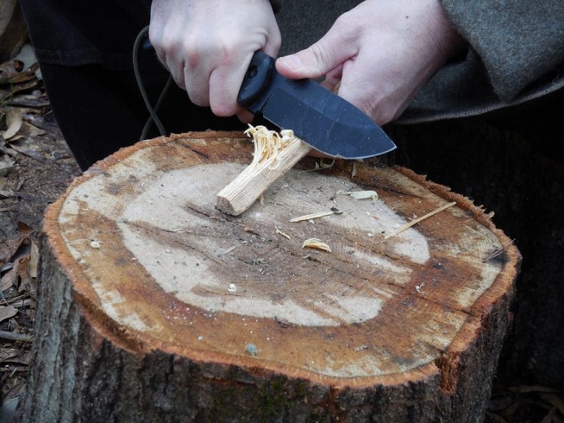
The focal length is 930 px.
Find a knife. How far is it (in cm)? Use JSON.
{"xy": [311, 112], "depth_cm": 80.5}
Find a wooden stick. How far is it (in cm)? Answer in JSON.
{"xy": [258, 179], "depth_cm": 77.7}
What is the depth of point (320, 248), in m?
0.734
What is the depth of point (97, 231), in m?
0.704
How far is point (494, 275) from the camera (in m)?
0.725
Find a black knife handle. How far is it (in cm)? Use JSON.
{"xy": [255, 78], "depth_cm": 81.3}
